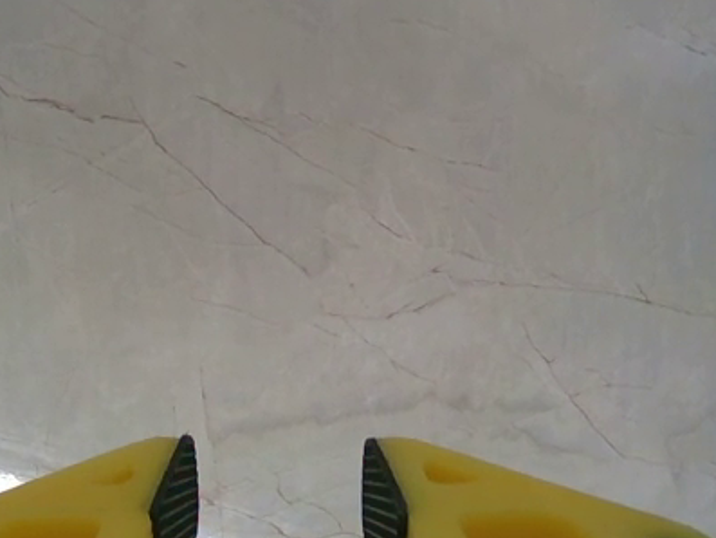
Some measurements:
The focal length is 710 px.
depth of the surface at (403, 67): 0.195 m.
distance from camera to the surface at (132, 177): 0.172 m.
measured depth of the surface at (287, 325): 0.195 m.
